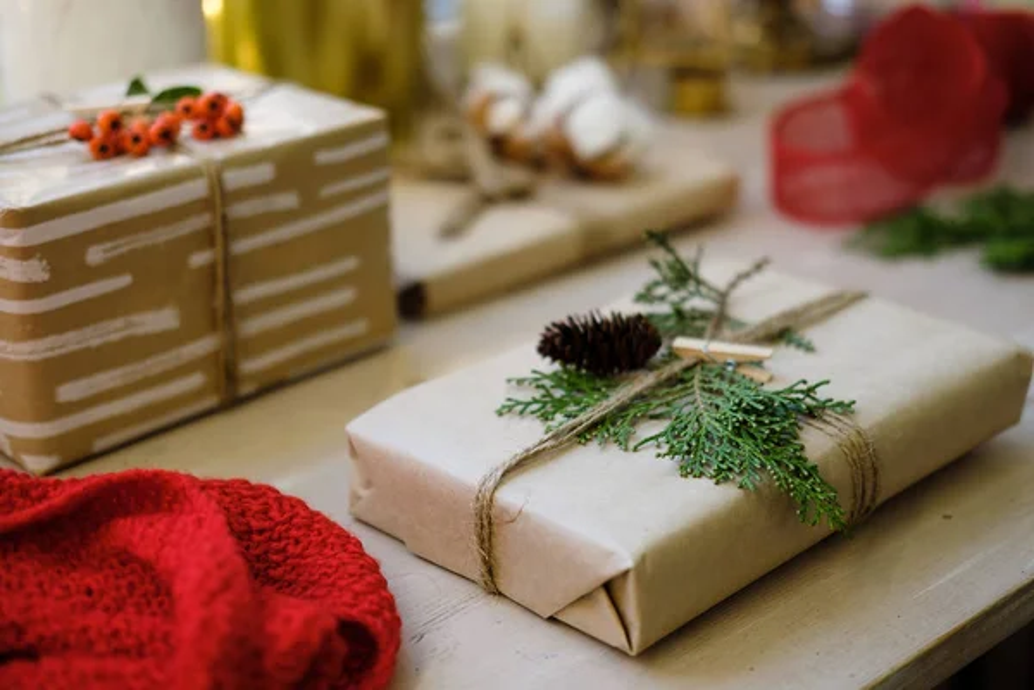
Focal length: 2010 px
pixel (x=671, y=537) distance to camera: 79.6 centimeters.
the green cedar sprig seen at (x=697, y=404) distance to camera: 86.9 centimeters.
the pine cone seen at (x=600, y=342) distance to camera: 89.6 centimeters.
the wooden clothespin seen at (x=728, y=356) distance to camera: 90.4 centimeters.
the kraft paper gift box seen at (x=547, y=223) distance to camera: 117.6 centimeters.
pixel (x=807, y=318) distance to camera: 95.6 centimeters.
